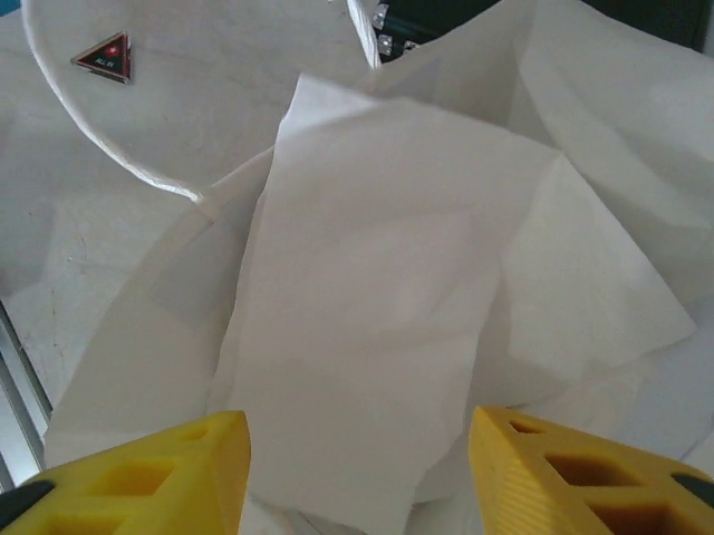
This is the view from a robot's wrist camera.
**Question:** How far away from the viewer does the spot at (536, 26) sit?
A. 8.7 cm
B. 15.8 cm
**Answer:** B

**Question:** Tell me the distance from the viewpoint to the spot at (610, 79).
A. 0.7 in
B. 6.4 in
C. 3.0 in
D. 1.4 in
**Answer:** B

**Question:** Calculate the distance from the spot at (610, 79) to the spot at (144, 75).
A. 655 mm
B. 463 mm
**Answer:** B

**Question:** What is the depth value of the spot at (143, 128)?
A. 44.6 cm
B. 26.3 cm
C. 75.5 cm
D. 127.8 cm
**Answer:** A

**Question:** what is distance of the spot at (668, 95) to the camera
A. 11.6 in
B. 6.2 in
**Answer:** B

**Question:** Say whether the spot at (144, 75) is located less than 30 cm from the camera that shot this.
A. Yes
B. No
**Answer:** B

